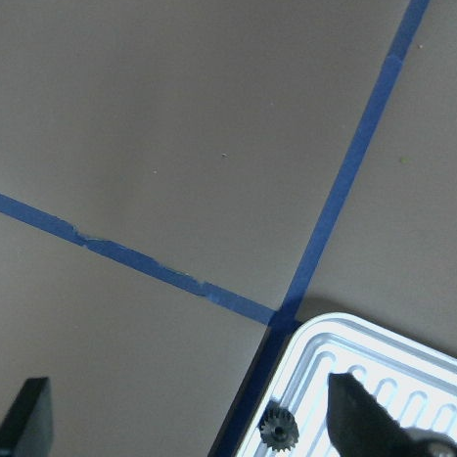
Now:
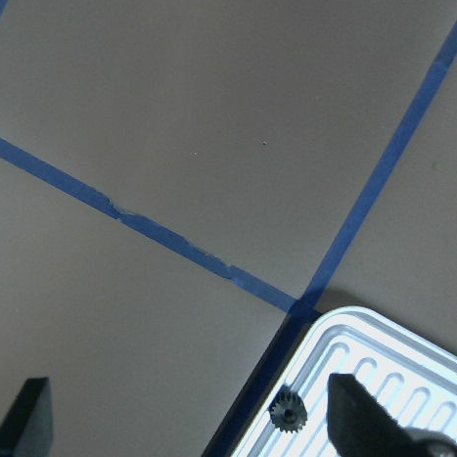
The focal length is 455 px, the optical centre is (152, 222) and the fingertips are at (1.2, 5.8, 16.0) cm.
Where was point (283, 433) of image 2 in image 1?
[276, 452]
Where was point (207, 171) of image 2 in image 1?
[169, 189]
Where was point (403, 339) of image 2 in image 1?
[392, 342]
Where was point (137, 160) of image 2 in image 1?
[97, 186]
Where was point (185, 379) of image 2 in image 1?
[170, 402]
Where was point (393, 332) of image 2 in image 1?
[380, 336]
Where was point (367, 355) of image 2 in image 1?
[356, 362]
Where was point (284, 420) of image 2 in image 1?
[275, 438]
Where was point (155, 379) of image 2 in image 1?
[140, 404]
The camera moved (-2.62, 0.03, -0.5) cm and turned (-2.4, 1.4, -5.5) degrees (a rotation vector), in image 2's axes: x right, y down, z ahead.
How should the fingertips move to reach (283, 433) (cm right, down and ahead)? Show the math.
In image 1: (276, 452)
Lens distortion: small
Without the rotation = (276, 452) rotated by (2.4, -1.4, 5.5) degrees = (241, 437)
Shift in x = 241 - 283 = -42 px
Pixels from centre = 241 - 152 = 89 px
Depth = (focal length × move right - pixels from centre × move ahead) / shift = (455 × (-2.62) - 89 × (-0.5)) / (-42) = (-1192.1 - (-44.5)) / (-42) = -1147.6 / (-42) = 27.3 cm
Right of the camera = (x - centre x) × depth / focal length = (283 - 152) × 27.3 / 455 = 7.9 cm
Down from the camera = (y - centre y) × depth / focal length = (433 - 222) × 27.3 / 455 = 12.7 cm
Offset = (right, down, depth) - fingertips = (7.9, 12.7, 27.3) - (1.2, 5.8, 16.0) = (6.7, 6.9, 11.3) cm
Between the fingers? no
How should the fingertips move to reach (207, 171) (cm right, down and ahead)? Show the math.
In image 1: (169, 189)
Lens distortion: small
Without the rotation = (169, 189) rotated by (2.4, -1.4, 5.5) degrees = (162, 171)
Shift in x = 162 - 207 = -45 px
Pixels from centre = 162 - 152 = 10 px
Depth = (focal length × move right - pixels from centre × move ahead) / shift = (455 × (-2.62) - 10 × (-0.5)) / (-45) = (-1192.1 - (-5)) / (-45) = -1187.1 / (-45) = 26.4 cm
Right of the camera = (x - centre x) × depth / focal length = (207 - 152) × 26.4 / 455 = 3.2 cm
Down from the camera = (y - centre y) × depth / focal length = (171 - 222) × 26.4 / 455 = -3.0 cm
Offset = (right, down, depth) - fingertips = (3.2, -3.0, 26.4) - (1.2, 5.8, 16.0) = (2.0, -8.8, 10.4) cm
Between the fingers? no
